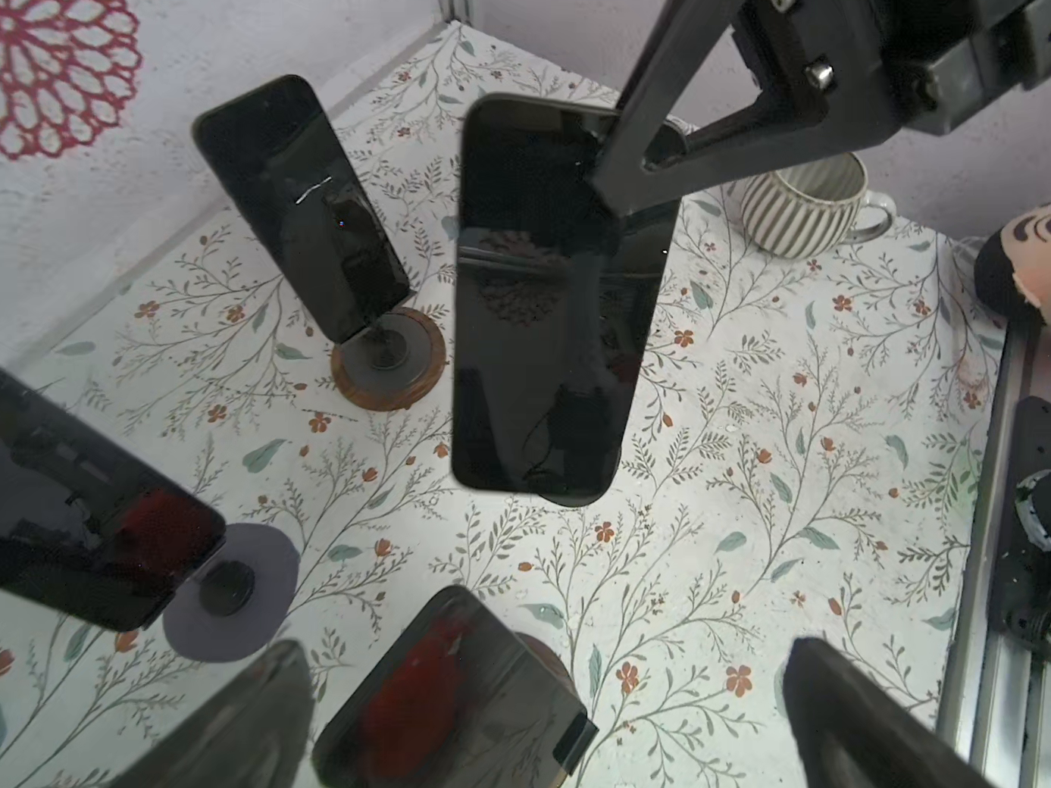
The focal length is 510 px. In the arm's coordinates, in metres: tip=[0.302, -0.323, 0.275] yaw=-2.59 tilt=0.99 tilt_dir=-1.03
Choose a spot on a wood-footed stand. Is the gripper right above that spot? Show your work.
Wood-footed stand: pixel (380, 387)
Spot straight below the gripper: (543, 684)
Error right in the image: about -0.131 m
Error up in the image: about 0.197 m
Image right, in the arm's axes = (cos(yaw), sin(yaw)) = (cos(-2.59), sin(-2.59)) = (-0.852, -0.524)
Image up, in the arm's axes = (-sin(yaw), cos(yaw)) = (0.524, -0.852)
Move = error right * image right + error up * image up = -0.131 * (-0.852, -0.524) + 0.197 * (0.524, -0.852) = (0.215, -0.099) m
Goal = tip + move = (0.302, -0.323) + (0.215, -0.099) = (0.517, -0.422) m
Distance to move = sqrt(0.215^2 + (-0.099)^2) = 0.237 m
Lined up (within 0.02 m)? 0.237 >= 0.02, so no
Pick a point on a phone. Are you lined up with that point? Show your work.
Phone: pixel (5, 491)
Spot straight below the gripper: (543, 684)
Error right in the image: about -0.249 m
Error up in the image: about 0.074 m
Image right, in the arm's axes = (cos(yaw), sin(yaw)) = (cos(-2.59), sin(-2.59)) = (-0.852, -0.524)
Image up, in the arm's axes = (-sin(yaw), cos(yaw)) = (0.524, -0.852)
Move = error right * image right + error up * image up = -0.249 * (-0.852, -0.524) + 0.074 * (0.524, -0.852) = (0.251, 0.067) m
Goal = tip + move = (0.302, -0.323) + (0.251, 0.067) = (0.553, -0.256) m
Distance to move = sqrt(0.251^2 + 0.067^2) = 0.260 m
Lined up (within 0.02 m)? 0.260 >= 0.02, so no
